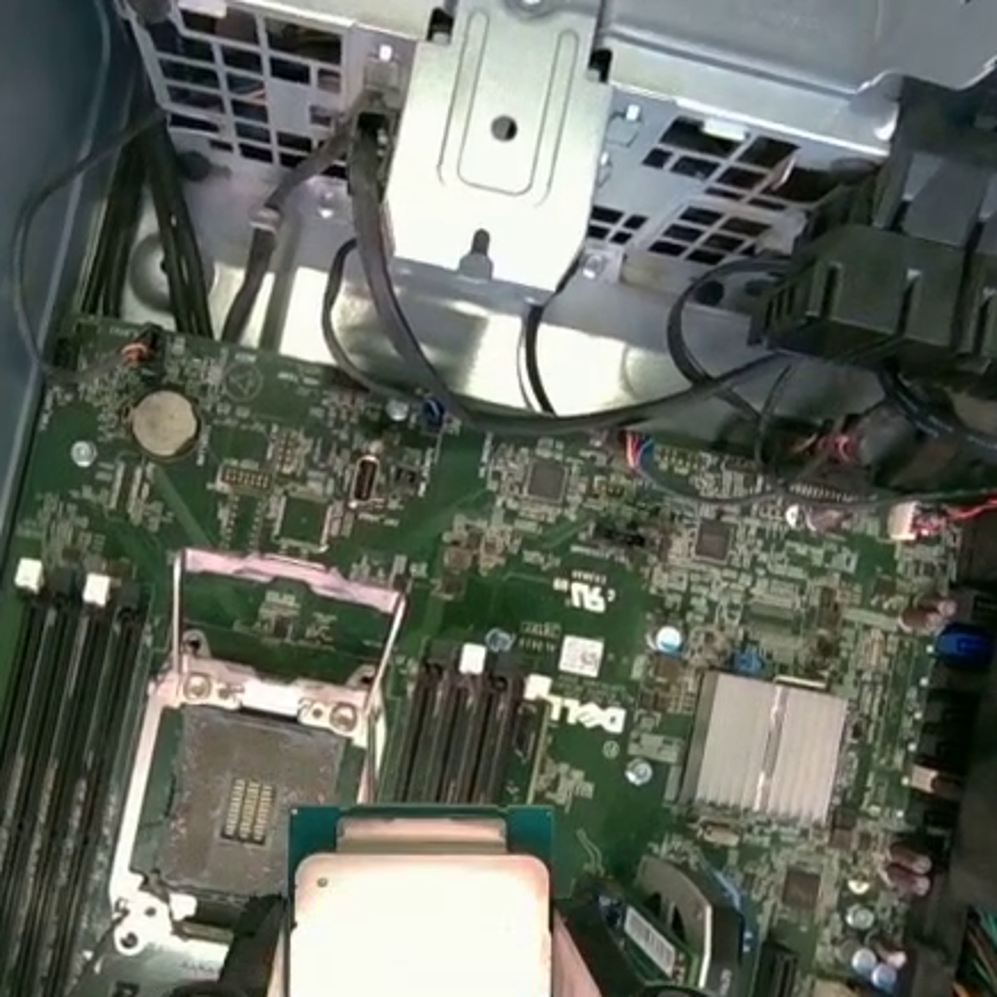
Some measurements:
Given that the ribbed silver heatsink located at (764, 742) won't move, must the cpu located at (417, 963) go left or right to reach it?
right
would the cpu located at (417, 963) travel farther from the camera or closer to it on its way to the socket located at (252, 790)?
farther
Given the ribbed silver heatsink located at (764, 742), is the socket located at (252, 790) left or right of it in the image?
left
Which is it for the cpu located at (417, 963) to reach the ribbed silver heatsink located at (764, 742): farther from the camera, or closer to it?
farther
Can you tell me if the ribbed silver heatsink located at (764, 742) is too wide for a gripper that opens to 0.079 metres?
no
